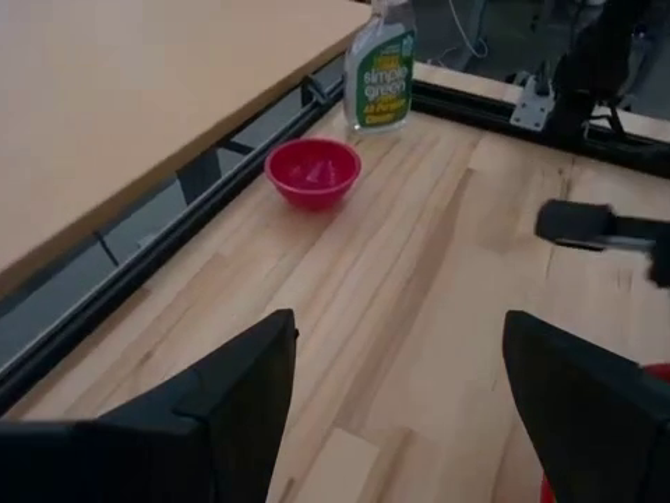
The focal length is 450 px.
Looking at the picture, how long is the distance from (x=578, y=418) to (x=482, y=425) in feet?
1.13

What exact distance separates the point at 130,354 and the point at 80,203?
0.668 feet

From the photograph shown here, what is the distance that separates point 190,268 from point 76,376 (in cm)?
15.1

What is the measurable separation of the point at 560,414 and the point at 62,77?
88.4cm

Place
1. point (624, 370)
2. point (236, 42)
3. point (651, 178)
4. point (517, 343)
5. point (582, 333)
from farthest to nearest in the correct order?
point (236, 42), point (651, 178), point (582, 333), point (517, 343), point (624, 370)

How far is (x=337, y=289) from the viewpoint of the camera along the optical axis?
494 millimetres

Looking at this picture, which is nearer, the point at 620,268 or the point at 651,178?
the point at 620,268

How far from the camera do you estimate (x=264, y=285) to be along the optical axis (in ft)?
1.64

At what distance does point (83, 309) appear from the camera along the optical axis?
45.9 cm

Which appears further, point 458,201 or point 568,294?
point 458,201

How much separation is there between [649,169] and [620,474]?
0.75 metres

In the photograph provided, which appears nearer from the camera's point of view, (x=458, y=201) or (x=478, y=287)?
(x=478, y=287)

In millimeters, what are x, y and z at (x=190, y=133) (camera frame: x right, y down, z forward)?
(-198, -163, 641)

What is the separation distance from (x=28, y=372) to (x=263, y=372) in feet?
1.41

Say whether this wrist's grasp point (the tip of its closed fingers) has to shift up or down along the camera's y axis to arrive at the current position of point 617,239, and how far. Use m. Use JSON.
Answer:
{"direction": "up", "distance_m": 0.026}

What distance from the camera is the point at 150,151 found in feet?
2.00

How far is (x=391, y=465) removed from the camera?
363 millimetres

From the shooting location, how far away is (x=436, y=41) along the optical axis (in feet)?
10.62

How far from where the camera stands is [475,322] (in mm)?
462

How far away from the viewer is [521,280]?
0.50 metres

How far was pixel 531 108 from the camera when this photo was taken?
722 millimetres

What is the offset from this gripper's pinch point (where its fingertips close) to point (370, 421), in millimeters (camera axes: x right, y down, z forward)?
(13, 127, 281)

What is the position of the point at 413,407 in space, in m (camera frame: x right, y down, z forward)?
(0.071, 0.139, 0.397)

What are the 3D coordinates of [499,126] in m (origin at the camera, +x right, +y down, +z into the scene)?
(0.270, -0.205, 0.723)

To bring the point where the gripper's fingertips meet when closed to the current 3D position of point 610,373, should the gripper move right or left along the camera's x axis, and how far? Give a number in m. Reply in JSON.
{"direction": "right", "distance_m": 0.026}

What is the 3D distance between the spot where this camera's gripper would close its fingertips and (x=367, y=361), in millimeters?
334

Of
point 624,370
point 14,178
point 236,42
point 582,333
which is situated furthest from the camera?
point 236,42
